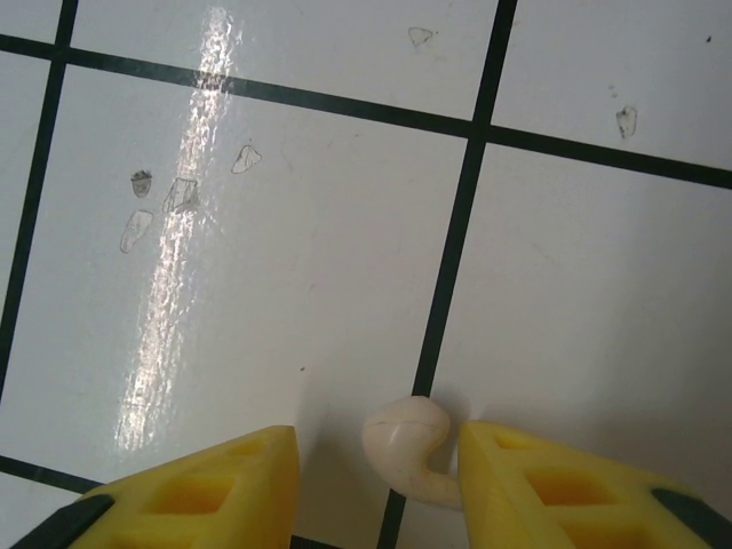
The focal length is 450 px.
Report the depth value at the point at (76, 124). Maybe 0.106 m.
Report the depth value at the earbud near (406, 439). Maybe 0.094 m.
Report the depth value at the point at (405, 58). Maybe 0.099 m.
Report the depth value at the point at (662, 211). Maybe 0.095 m.
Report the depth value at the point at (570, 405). Maybe 0.097 m.
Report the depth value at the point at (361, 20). Maybe 0.100 m.
